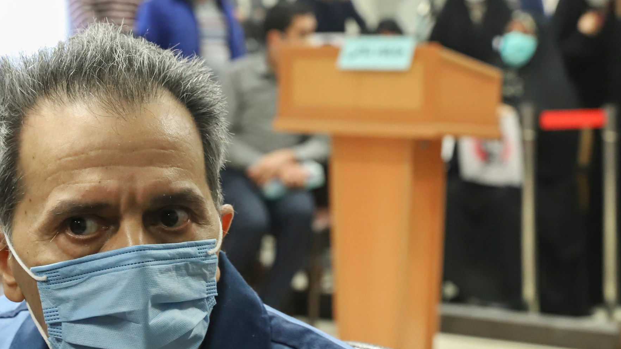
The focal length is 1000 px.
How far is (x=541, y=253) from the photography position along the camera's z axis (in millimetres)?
5323

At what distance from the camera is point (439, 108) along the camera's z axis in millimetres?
3040

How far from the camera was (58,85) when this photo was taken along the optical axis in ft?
3.64

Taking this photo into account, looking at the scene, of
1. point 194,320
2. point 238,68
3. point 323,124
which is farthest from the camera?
point 238,68

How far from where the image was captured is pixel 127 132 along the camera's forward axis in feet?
3.57

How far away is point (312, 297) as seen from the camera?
200 inches

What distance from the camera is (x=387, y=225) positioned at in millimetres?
3121

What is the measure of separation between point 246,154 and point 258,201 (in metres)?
0.24

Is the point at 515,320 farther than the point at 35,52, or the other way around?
the point at 515,320

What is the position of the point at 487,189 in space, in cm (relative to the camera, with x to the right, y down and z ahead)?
(95, 8, 538)

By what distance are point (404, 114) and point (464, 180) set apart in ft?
8.13

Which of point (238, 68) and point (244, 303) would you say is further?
point (238, 68)

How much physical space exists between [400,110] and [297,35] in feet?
6.40

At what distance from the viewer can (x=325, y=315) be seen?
5.25 m

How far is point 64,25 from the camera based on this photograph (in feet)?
28.4

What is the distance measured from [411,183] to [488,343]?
6.51 ft

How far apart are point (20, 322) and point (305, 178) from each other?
3279 mm

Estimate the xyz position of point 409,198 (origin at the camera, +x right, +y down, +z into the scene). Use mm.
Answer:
(308, 76, 3102)

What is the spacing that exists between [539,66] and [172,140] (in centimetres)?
445

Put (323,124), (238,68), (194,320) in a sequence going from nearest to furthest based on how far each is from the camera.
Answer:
(194,320) < (323,124) < (238,68)

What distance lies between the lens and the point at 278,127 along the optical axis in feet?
10.7

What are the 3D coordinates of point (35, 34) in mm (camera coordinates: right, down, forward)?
(-2327, -1183, 8392)

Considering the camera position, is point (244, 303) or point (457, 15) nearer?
point (244, 303)
